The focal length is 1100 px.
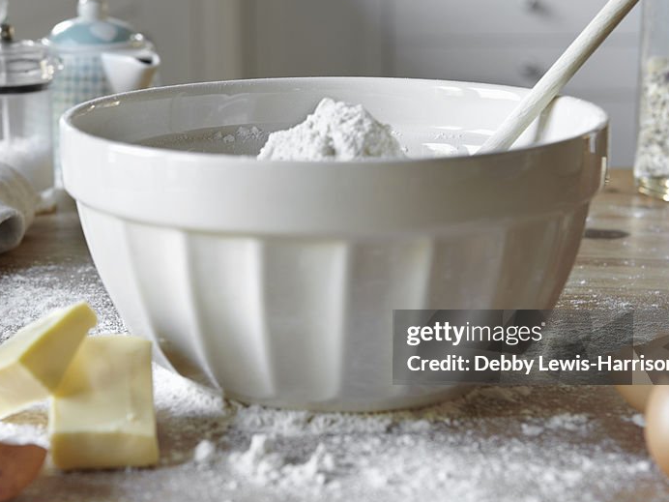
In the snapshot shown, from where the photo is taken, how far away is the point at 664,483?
54 cm

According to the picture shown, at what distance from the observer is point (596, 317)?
785 mm

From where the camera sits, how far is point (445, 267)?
547 mm

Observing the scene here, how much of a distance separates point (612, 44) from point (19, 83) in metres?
2.08

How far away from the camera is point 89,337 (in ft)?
1.97

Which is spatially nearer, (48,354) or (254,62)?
(48,354)

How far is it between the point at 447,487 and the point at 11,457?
21cm

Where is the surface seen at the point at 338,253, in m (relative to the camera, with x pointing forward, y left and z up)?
(0.53, 0.00, 0.00)

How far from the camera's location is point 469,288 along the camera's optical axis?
56cm

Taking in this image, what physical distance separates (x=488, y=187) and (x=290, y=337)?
12 centimetres

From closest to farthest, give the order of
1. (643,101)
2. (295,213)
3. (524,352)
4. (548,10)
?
(295,213) → (524,352) → (643,101) → (548,10)

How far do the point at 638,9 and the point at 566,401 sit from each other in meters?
2.22

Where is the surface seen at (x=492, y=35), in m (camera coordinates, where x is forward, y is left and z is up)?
(2.99, -0.43, 0.58)

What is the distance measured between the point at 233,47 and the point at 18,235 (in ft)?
7.83

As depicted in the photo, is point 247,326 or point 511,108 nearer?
point 247,326

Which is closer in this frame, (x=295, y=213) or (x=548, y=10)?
(x=295, y=213)

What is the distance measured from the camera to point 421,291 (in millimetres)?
550

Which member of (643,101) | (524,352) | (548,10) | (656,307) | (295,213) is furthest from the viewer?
(548,10)

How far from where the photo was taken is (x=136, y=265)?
0.58 m

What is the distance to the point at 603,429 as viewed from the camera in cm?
60

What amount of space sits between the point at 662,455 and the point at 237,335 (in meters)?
0.22

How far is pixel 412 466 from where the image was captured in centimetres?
55

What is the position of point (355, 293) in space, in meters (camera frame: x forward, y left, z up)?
(0.54, -0.01, -0.02)
